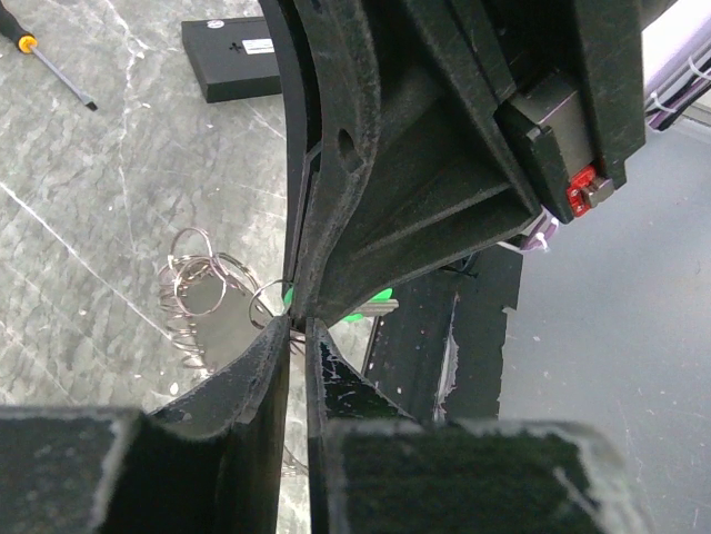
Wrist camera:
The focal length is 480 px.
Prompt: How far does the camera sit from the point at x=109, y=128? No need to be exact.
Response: 44 centimeters

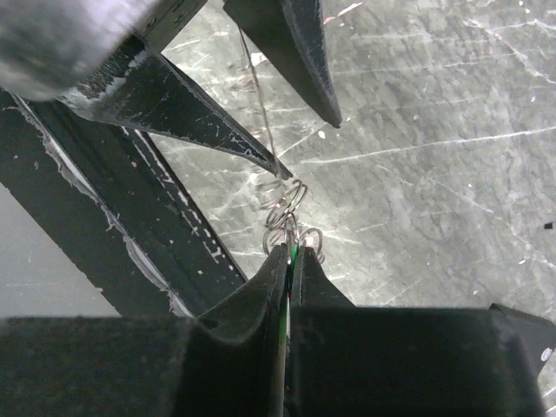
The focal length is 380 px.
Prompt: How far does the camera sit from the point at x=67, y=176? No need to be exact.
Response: 33 centimeters

